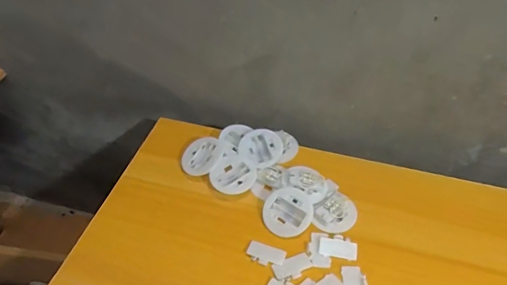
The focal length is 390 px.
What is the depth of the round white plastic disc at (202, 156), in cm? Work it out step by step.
Edges: (182, 155), (222, 155)
Actual span ≈ 6.2 cm
Apparent span = 222 - 182 = 40 px
Distance from the camera = focal length × actual span / apparent span = 390 × 6.2 / 40 = 60.5 cm
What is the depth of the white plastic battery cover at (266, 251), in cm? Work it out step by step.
Edges: (247, 248), (283, 261)
Actual span ≈ 5.0 cm
Apparent span = √((283 - 247)² + (261 - 248)²) = 38 px
Distance from the camera = focal length × actual span / apparent span = 390 × 5.0 / 38 = 51.3 cm
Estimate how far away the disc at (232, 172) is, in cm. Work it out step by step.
Edges: (208, 174), (257, 174)
Actual span ≈ 7.1 cm
Apparent span = 257 - 208 = 49 px
Distance from the camera = focal length × actual span / apparent span = 390 × 7.1 / 49 = 56.5 cm
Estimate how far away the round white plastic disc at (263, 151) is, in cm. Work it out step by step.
Edges: (237, 148), (283, 148)
Actual span ≈ 7.1 cm
Apparent span = 283 - 237 = 46 px
Distance from the camera = focal length × actual span / apparent span = 390 × 7.1 / 46 = 60.2 cm
